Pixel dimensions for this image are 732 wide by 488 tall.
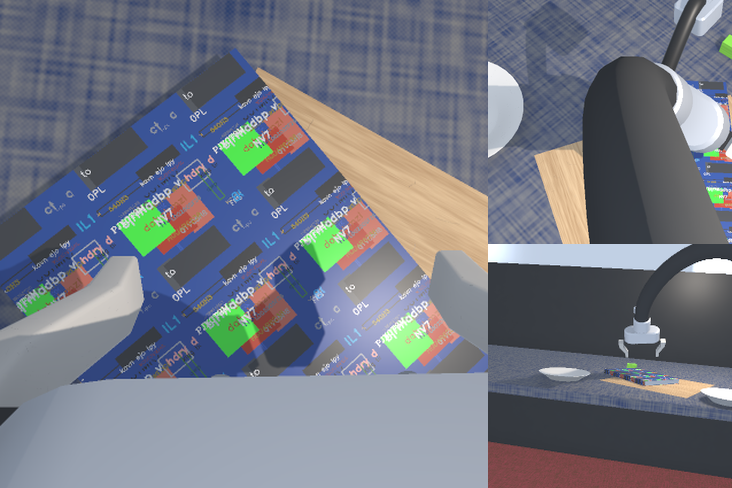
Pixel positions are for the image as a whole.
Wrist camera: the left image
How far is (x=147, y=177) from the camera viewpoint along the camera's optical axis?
21.5cm

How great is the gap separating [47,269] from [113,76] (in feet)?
0.353

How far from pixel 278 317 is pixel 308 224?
0.159ft

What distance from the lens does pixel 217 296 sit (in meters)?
0.212

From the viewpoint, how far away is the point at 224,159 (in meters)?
0.219

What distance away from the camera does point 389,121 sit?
0.807ft

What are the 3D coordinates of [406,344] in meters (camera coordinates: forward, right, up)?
(0.217, 0.082, -0.051)

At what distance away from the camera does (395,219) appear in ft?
0.789

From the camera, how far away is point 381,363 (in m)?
0.215

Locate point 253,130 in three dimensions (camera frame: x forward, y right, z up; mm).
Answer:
(221, 5, 57)

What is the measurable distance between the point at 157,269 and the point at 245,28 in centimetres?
14.3

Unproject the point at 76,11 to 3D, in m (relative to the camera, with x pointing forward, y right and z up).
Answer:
(0.238, -0.090, 0.125)

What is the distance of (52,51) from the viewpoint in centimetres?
23.5

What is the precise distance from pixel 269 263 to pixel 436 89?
14.4 cm

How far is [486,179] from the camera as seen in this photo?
24.7cm

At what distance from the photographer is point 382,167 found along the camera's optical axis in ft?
0.796
